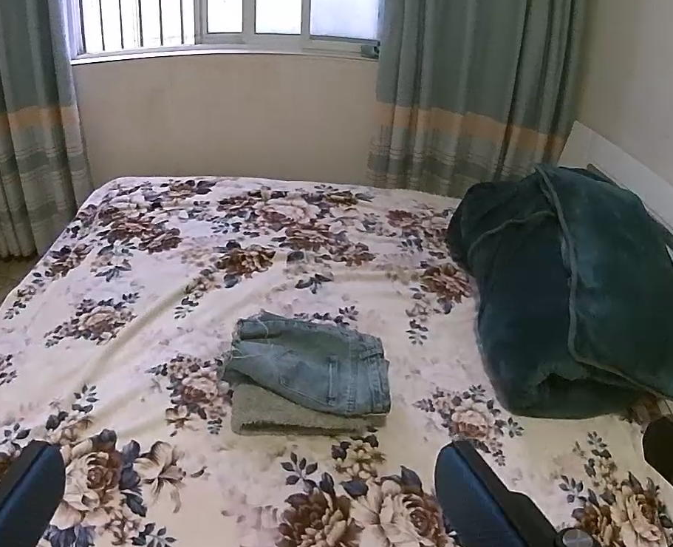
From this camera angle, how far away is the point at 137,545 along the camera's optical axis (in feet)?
1.83

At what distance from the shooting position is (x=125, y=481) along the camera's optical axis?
0.65m

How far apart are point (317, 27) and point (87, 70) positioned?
1.01m

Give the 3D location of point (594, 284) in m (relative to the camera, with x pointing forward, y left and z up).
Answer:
(0.870, -0.564, -0.011)

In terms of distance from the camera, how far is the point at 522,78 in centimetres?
163.7

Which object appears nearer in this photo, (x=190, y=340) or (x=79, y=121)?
(x=190, y=340)

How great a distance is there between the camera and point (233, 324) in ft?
3.40

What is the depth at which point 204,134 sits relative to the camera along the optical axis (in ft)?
5.98

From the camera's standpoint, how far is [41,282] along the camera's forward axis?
1101 millimetres

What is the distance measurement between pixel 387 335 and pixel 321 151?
106.1cm

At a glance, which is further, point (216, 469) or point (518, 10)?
point (518, 10)

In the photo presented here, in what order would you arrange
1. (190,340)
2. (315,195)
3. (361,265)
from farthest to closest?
(315,195)
(361,265)
(190,340)

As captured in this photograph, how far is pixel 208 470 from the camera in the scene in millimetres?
707

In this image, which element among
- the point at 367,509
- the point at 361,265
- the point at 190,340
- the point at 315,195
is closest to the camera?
the point at 367,509

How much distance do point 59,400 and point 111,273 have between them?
0.46 m

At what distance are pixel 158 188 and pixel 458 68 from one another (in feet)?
4.15

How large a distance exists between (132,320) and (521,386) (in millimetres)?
891

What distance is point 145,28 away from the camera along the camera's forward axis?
174.3cm

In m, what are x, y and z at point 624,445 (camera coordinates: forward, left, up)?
(0.880, -0.722, -0.381)

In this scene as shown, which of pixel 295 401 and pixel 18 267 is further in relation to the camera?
pixel 18 267

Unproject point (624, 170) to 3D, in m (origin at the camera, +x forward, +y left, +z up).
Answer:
(1.369, -1.058, 0.382)

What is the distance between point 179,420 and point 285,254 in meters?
0.63

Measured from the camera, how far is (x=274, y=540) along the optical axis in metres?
0.62
